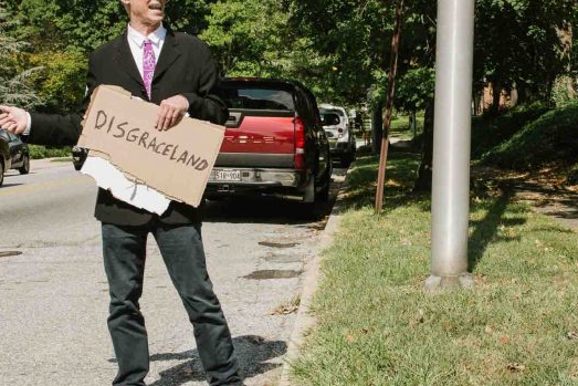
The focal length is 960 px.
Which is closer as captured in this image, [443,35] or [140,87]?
[140,87]

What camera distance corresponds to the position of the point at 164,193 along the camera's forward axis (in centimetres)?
440

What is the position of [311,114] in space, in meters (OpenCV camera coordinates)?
(0.33, -1.16, 14.19)

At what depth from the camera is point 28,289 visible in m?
8.30

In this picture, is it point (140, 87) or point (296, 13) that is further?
point (296, 13)

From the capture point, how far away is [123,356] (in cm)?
460

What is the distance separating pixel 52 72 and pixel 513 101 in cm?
2680

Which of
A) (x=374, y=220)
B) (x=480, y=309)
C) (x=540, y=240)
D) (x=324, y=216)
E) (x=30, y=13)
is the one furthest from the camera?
(x=30, y=13)

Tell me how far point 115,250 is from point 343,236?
5531mm

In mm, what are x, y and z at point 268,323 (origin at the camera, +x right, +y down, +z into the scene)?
(-139, 905, 6802)

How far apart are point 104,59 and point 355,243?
492 cm

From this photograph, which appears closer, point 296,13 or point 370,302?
point 370,302

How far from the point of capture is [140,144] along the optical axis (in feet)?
14.4

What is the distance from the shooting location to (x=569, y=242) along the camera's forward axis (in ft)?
29.9

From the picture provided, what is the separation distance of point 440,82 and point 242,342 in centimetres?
230

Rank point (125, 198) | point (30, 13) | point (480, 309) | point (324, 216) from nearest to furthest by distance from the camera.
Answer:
point (125, 198) < point (480, 309) < point (324, 216) < point (30, 13)

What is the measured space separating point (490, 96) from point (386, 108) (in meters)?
26.5

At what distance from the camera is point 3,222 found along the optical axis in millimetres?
13518

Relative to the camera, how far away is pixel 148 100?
4.49 m

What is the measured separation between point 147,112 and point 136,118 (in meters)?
0.06

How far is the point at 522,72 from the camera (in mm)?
20382

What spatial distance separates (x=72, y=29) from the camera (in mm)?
53014

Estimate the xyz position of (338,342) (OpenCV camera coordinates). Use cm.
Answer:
(27, 79, 518)
